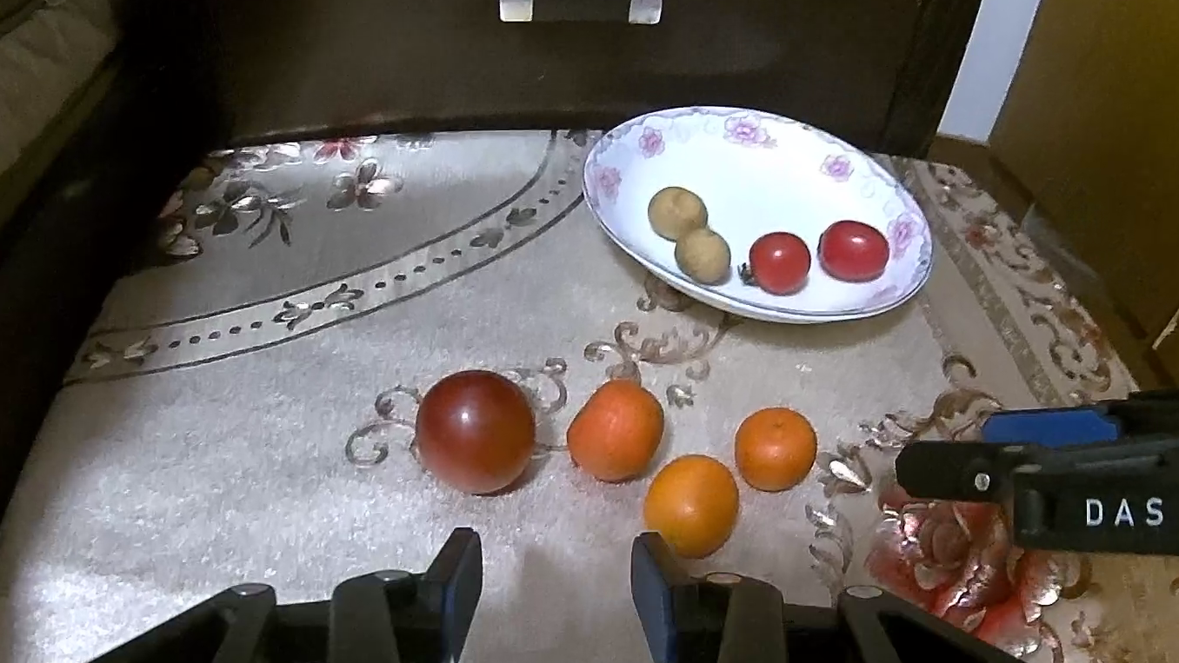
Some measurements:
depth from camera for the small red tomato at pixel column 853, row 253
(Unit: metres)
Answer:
I'd estimate 0.278 m.
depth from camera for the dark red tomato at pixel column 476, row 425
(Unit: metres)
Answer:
I'd estimate 0.203 m.
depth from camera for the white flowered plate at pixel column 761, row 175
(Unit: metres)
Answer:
I'd estimate 0.345 m.
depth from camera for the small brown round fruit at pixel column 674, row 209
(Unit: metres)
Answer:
I'd estimate 0.292 m.
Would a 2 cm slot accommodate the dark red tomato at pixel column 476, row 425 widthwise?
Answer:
No.
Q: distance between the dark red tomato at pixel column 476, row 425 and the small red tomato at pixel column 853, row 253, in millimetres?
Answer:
Best guess: 197 mm.
